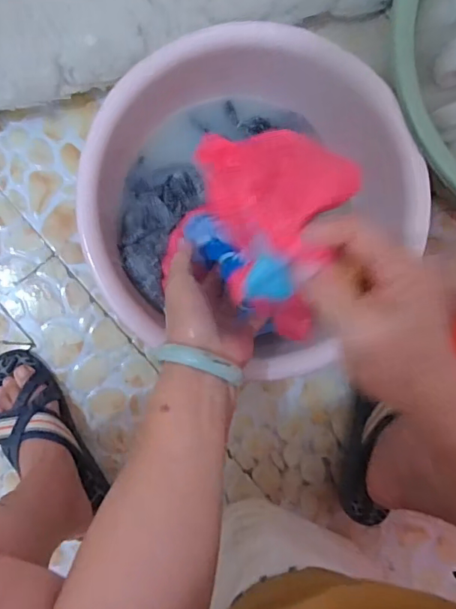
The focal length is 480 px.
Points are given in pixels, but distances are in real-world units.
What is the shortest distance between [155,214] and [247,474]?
392mm

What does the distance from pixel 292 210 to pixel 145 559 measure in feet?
0.727

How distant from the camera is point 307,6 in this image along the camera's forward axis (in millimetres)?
657

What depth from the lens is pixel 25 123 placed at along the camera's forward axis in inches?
25.02

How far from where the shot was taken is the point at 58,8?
1.827ft

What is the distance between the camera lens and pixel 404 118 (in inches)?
22.57

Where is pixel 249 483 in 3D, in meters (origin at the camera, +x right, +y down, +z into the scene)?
(0.025, 0.253, 0.717)

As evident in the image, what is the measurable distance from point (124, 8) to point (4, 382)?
20.06 inches

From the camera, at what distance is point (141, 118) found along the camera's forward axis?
589 mm

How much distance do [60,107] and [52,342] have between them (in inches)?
13.11

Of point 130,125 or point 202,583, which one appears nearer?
point 202,583

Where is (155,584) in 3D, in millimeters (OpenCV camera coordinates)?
(-43, 156, 278)

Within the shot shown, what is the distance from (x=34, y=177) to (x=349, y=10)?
49.9cm

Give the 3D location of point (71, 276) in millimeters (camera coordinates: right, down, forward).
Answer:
(-226, -41, 667)

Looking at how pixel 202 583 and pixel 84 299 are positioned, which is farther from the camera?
pixel 84 299

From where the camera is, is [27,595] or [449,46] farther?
[449,46]

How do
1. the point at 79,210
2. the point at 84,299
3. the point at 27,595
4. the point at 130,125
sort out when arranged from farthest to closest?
the point at 84,299 > the point at 130,125 > the point at 79,210 > the point at 27,595

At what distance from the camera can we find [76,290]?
67.0cm

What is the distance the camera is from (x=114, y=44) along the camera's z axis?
0.576 m

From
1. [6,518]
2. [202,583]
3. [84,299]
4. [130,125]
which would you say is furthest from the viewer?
[84,299]

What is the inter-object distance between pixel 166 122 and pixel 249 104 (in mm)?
113

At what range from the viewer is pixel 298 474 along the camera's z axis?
731 millimetres

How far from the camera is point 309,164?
0.354m
